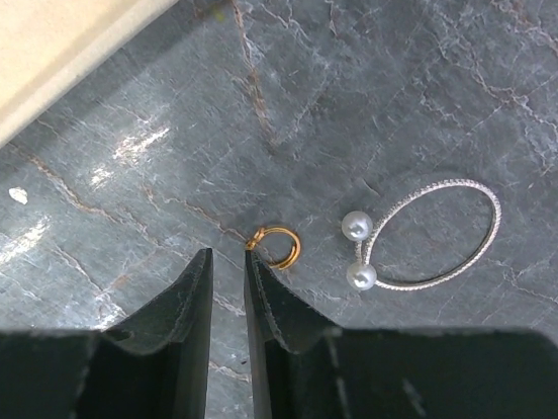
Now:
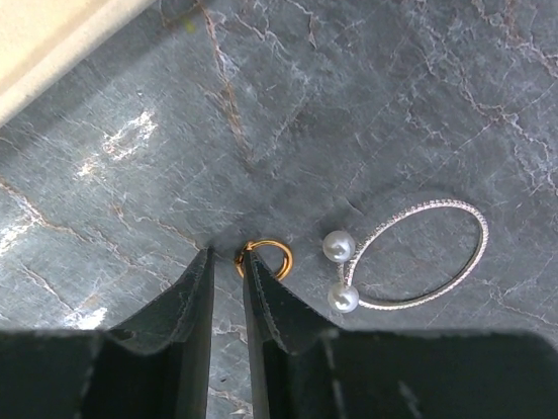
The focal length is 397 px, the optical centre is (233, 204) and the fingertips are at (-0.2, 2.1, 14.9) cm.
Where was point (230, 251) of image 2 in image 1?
[251, 232]
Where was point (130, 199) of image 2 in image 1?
[160, 181]
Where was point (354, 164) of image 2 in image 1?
[371, 146]
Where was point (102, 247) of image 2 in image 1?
[132, 228]
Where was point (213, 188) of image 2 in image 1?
[238, 170]
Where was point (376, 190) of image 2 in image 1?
[392, 172]
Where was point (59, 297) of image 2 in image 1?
[89, 277]
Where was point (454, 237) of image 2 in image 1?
[468, 218]
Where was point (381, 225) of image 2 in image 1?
[397, 204]
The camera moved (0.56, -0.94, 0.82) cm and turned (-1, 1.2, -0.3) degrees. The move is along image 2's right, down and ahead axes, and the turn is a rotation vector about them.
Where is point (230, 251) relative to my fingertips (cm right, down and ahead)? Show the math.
In image 1: (251, 232)
Lens distortion: small
Corrected for the turn = (251, 232) rotated by (1, -1.2, 0.3) degrees = (243, 225)
Disparity in y = 225 - 251 = -26 px
Pixels from centre = 225 - 204 = 21 px
Depth = (focal length × move down - pixels from centre × move ahead) / disparity = (397 × (-0.94) - 21 × 0.82) / (-26) = (-373.18 - 17.22) / (-26) = -390.4 / (-26) = 15.0 cm
Right of the camera = (x - centre x) × depth / focal length = (230 - 233) × 15.0 / 397 = -0.1 cm
Down from the camera = (y - centre y) × depth / focal length = (251 - 204) × 15.0 / 397 = 1.8 cm
From the fingertips = (right, down, depth) - fingertips = (-0.1, 1.8, 15.0) - (-0.2, 2.1, 14.9) = (0.1, -0.3, 0.1) cm
Is that point where the fingertips would close? yes
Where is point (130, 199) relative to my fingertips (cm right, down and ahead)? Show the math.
In image 1: (160, 181)
Lens distortion: small
Corrected for the turn = (160, 181) rotated by (1, -1.2, 0.3) degrees = (151, 174)
Disparity in y = 174 - 199 = -25 px
Pixels from centre = 174 - 204 = -30 px
Depth = (focal length × move down - pixels from centre × move ahead) / disparity = (397 × (-0.94) - (-30) × 0.82) / (-25) = (-373.18 - (-24.6)) / (-25) = -348.58 / (-25) = 13.9 cm
Right of the camera = (x - centre x) × depth / focal length = (130 - 233) × 13.9 / 397 = -3.6 cm
Down from the camera = (y - centre y) × depth / focal length = (199 - 204) × 13.9 / 397 = -0.2 cm
From the fingertips = (right, down, depth) - fingertips = (-3.6, -0.2, 13.9) - (-0.2, 2.1, 14.9) = (-3.4, -2.3, -1.0) cm
Is that point where the fingertips would close? no
